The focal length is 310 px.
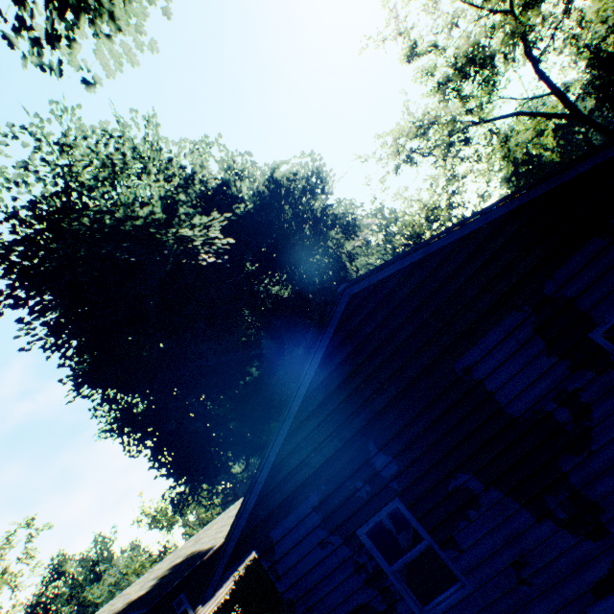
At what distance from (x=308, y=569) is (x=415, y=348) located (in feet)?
15.2

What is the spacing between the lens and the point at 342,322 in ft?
19.9

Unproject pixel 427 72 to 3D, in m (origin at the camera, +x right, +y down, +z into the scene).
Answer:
(8.84, -17.22, 22.53)

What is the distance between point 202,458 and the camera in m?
20.0

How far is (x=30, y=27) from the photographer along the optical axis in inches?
218

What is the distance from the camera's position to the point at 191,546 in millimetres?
29344

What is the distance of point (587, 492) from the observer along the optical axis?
440 cm

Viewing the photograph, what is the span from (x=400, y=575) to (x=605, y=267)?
30.0 feet

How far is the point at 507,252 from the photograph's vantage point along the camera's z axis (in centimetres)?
512

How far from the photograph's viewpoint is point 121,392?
18953 mm

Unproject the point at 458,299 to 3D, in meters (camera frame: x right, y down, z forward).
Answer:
(2.62, -0.12, 5.33)

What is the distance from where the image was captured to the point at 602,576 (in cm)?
424

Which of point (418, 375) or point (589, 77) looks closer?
point (418, 375)

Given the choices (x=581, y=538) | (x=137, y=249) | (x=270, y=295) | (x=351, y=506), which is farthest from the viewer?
(x=270, y=295)

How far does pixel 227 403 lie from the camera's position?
2153cm

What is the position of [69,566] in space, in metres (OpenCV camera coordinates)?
(-60.04, 65.62, 77.62)

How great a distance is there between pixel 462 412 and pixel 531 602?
2738 mm

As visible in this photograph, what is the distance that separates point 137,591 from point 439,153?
152 feet

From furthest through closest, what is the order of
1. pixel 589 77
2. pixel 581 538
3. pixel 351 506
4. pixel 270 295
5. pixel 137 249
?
1. pixel 589 77
2. pixel 270 295
3. pixel 137 249
4. pixel 351 506
5. pixel 581 538

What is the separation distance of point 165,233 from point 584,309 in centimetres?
1198

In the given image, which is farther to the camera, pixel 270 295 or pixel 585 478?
pixel 270 295

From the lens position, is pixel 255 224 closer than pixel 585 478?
No

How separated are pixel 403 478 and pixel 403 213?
3886cm
